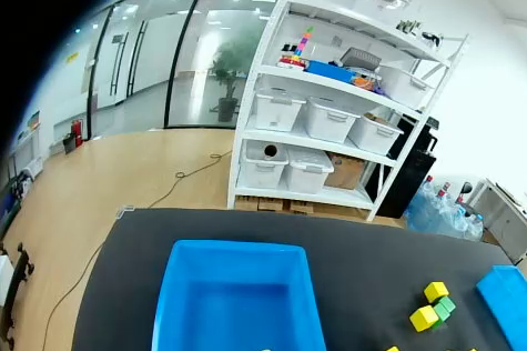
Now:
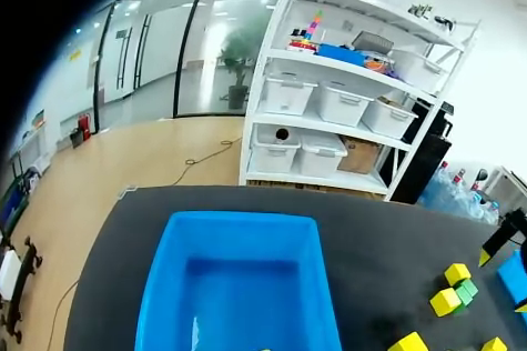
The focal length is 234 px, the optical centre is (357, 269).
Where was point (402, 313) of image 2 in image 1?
[383, 330]
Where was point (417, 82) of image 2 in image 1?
[403, 99]
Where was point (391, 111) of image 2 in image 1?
[377, 128]
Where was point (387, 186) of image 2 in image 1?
[373, 201]
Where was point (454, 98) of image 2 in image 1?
[439, 113]
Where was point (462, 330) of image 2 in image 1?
[439, 343]
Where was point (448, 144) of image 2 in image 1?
[433, 159]
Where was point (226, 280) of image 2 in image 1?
[225, 301]
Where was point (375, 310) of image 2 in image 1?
[358, 327]
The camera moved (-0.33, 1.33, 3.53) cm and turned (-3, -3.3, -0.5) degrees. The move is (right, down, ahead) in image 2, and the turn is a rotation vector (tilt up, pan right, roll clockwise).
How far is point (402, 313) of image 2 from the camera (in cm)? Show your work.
Same point in image 1: (383, 330)
Lens distortion: small
With the camera's turn undone = (383, 330) rotated by (3, 3.3, 0.5) degrees = (396, 318)
Disparity in x = 396 − 402 = -6 px, too small to triangulate
Depth ≈ 31.3 cm
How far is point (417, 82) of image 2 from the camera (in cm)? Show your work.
Same point in image 1: (403, 99)
Lens distortion: too large to triangulate
Depth ≈ 106.8 cm
